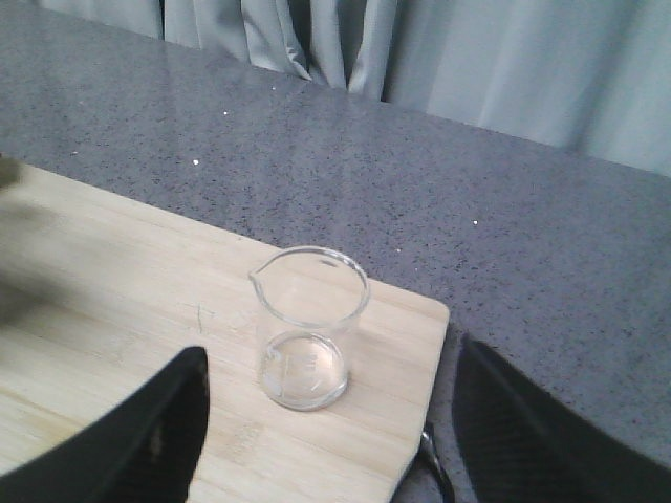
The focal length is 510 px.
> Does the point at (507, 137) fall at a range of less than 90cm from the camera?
yes
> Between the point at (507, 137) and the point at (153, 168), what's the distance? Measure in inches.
About 14.2in apart.
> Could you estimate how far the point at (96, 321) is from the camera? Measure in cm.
Roughly 26.6cm.
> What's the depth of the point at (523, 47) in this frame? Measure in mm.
About 508mm.
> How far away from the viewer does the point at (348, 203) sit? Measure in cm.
Approximately 41.3cm.
